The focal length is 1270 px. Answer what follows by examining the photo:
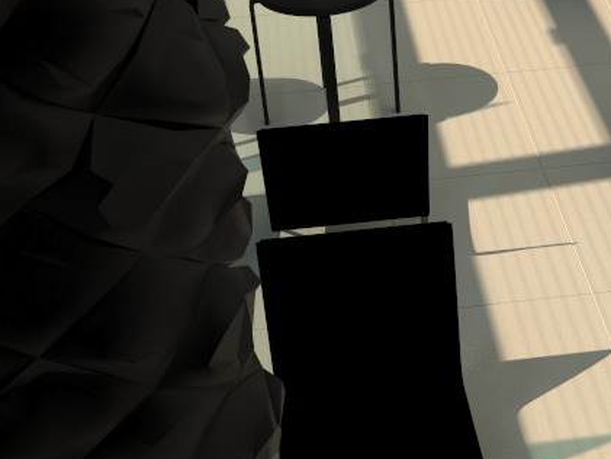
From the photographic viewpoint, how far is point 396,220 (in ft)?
20.6

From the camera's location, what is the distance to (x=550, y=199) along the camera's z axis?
631cm

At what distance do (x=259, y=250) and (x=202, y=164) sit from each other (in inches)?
159

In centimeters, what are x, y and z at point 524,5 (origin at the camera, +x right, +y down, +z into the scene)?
(142, -144, 832)

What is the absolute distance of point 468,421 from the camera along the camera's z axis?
4534 mm

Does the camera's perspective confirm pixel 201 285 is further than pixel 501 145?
No

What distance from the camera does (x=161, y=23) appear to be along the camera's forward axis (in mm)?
545

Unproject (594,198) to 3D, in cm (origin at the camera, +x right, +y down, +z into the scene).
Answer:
(144, -16, 628)

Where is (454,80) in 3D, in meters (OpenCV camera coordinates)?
(0.88, -0.86, 7.50)

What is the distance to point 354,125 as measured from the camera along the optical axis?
532 cm

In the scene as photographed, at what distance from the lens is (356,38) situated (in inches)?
319

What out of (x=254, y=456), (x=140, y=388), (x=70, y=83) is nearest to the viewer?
(x=70, y=83)

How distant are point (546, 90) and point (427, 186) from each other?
6.56ft

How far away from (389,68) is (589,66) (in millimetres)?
1186

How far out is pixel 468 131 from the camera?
6.97 metres

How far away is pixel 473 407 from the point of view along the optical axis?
503 cm

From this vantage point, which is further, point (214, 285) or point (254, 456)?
point (254, 456)

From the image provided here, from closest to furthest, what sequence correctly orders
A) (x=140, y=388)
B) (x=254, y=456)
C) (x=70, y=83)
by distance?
(x=70, y=83) → (x=140, y=388) → (x=254, y=456)

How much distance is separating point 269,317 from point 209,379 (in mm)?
4079

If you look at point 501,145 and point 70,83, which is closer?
point 70,83

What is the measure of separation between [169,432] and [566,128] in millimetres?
6518

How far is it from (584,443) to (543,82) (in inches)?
123

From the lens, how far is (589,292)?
5.62 metres
